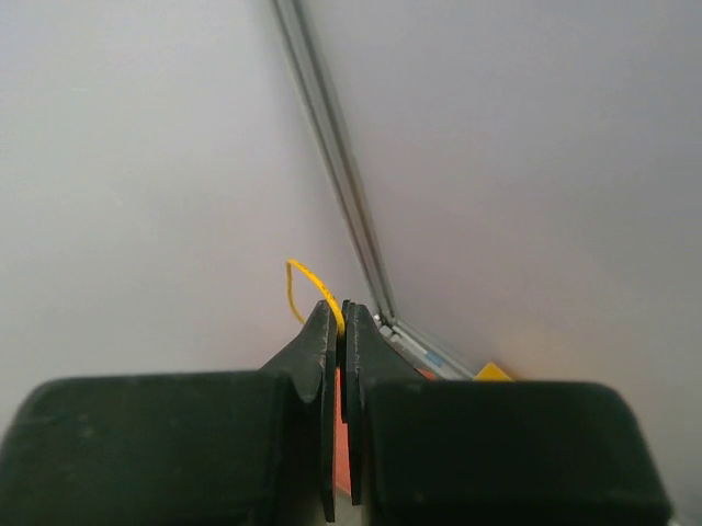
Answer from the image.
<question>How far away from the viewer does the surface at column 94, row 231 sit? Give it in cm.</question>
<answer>Maybe 42.8cm.</answer>
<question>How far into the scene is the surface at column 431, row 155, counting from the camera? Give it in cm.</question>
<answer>About 44.7cm from the camera.</answer>
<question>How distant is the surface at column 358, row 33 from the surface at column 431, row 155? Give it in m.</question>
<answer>Straight line: 0.139m.</answer>
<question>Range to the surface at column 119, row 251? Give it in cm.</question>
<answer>About 45.2cm.</answer>
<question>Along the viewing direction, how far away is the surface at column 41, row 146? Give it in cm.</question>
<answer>About 36.9cm.</answer>
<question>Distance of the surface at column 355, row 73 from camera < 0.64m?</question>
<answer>Yes.</answer>
